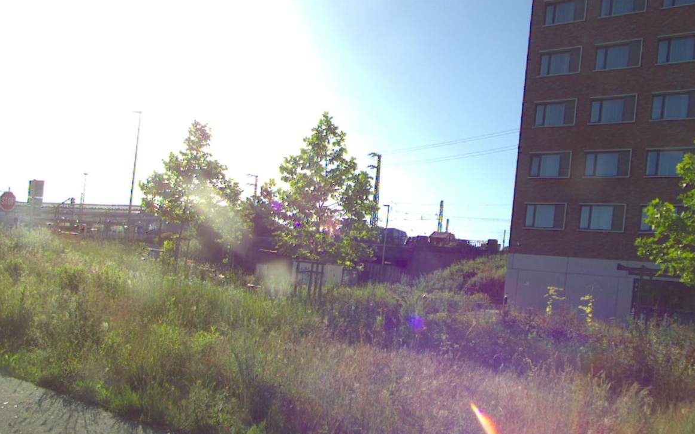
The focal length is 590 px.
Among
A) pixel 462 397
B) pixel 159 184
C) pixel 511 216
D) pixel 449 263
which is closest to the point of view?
pixel 462 397

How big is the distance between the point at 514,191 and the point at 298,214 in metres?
24.6

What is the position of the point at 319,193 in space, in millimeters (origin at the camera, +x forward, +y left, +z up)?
(15769, 733, 596)

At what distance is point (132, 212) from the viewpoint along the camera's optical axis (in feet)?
109

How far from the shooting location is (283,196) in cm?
1758

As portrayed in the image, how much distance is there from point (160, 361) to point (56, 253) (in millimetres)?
16866

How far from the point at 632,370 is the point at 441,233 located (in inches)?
2165

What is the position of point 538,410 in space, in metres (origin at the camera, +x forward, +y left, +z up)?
(5.05, -1.68, -1.63)

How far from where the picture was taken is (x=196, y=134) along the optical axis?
2491 centimetres

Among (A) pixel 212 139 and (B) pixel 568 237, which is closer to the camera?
(A) pixel 212 139

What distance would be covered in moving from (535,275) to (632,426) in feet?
105

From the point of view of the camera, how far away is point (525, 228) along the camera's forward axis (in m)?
36.4

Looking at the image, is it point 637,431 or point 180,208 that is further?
point 180,208

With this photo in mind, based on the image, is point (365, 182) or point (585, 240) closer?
point (365, 182)

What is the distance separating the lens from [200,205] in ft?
82.2

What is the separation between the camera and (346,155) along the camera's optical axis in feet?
56.6

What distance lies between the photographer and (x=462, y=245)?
55.9 meters

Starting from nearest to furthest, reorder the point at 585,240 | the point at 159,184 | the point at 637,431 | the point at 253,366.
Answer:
1. the point at 637,431
2. the point at 253,366
3. the point at 159,184
4. the point at 585,240

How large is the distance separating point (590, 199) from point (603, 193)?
0.75m

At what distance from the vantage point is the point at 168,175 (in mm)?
24902

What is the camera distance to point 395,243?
2356 inches

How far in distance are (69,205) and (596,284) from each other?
143 ft

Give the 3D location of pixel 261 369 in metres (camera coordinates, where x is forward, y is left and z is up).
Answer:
(5.97, 0.89, -1.51)
